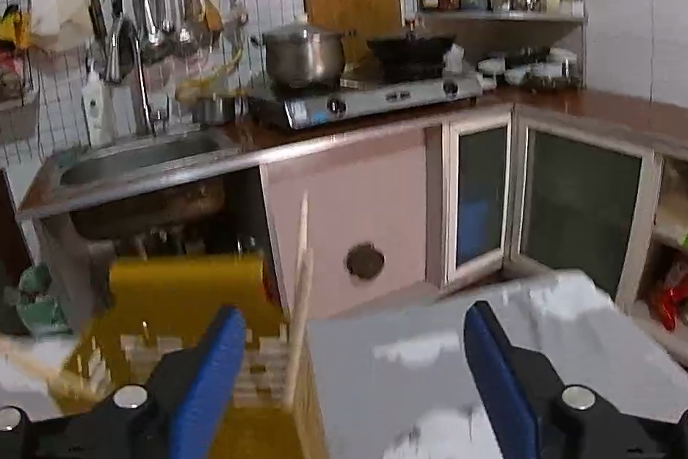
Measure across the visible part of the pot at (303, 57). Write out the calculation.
True size ≈ 23.3 cm
Opposite edges: (267, 60), (344, 53)
Apparent size = √((344 - 267)² + (60 - 53)²) = 77 px
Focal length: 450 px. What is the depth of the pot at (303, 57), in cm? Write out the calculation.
Depth = focal length × true size / apparent size = 450 × 23.3 / 77 = 136.2 cm
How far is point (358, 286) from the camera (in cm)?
145.3
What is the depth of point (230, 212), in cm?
133.8
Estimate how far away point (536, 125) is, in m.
1.416
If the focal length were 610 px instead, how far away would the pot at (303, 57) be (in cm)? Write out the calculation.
Depth = focal length × true size / apparent size = 610 × 23.3 / 77 = 184.6 cm
